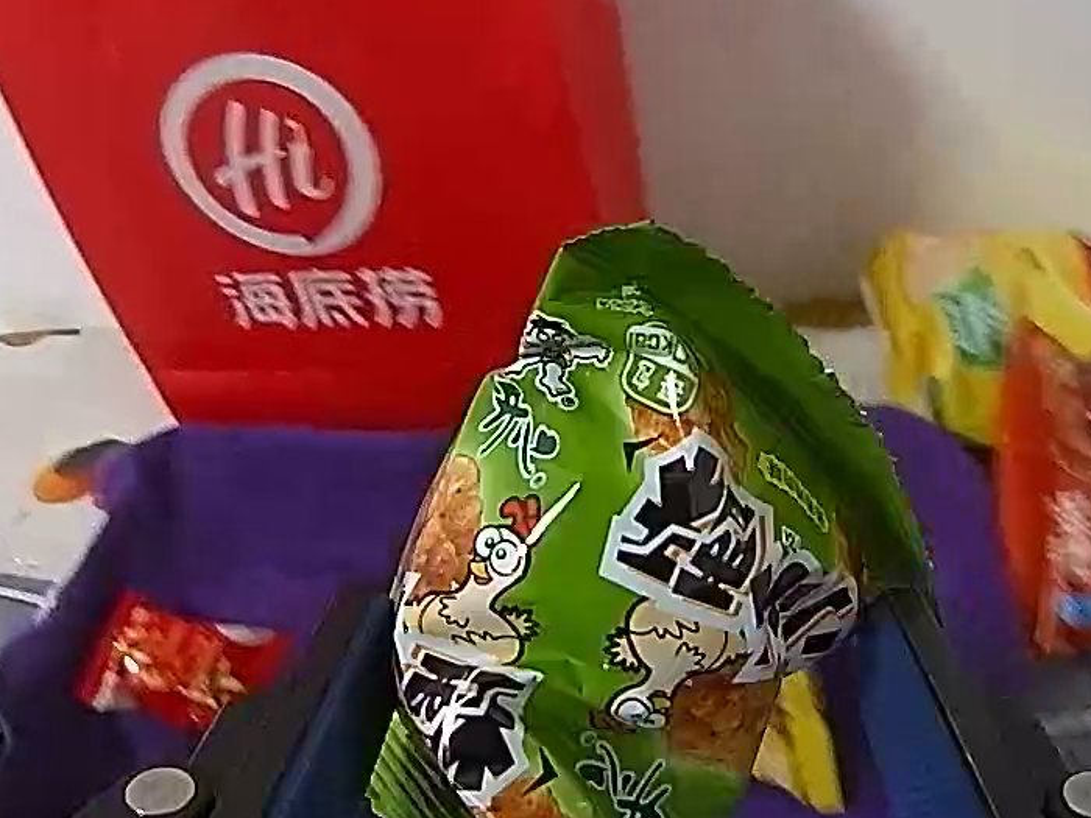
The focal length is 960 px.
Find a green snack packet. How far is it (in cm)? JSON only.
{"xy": [658, 513], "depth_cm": 9.0}
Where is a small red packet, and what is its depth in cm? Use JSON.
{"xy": [183, 667], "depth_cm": 31.0}
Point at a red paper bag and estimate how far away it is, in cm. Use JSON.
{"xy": [303, 42], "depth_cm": 28.4}
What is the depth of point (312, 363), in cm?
38.7
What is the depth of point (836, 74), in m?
0.414
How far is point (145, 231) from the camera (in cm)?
34.6
